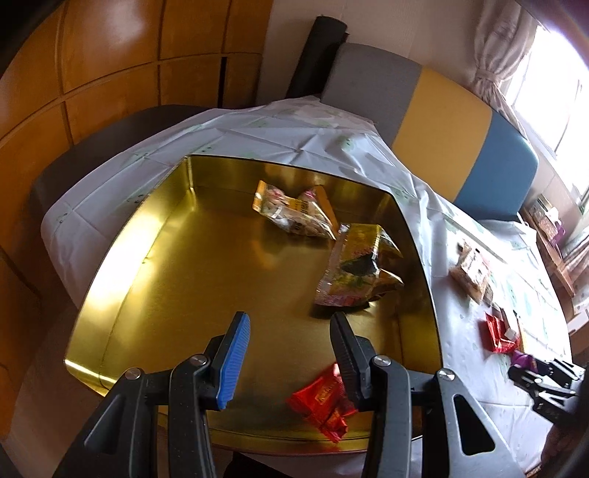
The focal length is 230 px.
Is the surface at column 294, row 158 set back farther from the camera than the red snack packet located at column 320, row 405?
Yep.
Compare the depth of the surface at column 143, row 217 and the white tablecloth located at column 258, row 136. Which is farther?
The white tablecloth located at column 258, row 136.
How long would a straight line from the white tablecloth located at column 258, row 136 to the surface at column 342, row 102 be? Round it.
65 cm.
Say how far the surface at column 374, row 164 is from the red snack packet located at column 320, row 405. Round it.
45 cm.
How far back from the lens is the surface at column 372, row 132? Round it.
56 cm.
